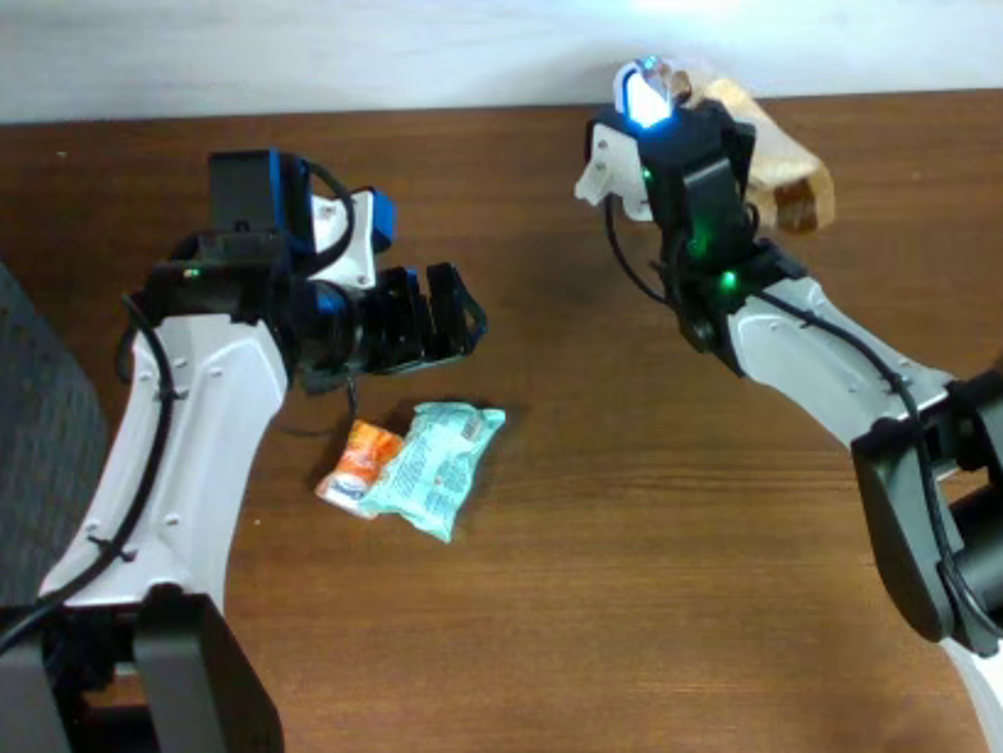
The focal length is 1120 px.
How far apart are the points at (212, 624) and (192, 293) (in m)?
0.212
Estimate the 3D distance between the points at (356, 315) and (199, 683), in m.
0.335
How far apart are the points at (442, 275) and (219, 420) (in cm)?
27.1
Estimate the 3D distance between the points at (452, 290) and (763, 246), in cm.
22.0
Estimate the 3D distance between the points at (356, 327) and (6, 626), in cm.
32.5
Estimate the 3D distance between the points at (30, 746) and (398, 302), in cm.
38.2
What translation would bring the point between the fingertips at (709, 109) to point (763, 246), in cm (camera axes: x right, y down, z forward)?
3.2, 14.1, -14.7
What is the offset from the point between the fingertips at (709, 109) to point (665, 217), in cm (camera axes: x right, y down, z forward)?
-3.8, 12.4, -16.7
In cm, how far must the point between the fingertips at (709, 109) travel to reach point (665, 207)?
21.4
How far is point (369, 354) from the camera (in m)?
0.751
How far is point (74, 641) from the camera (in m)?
0.471
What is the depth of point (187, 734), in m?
0.453
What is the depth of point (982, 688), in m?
0.627
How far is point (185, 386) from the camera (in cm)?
53.9
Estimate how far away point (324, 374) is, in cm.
78.0
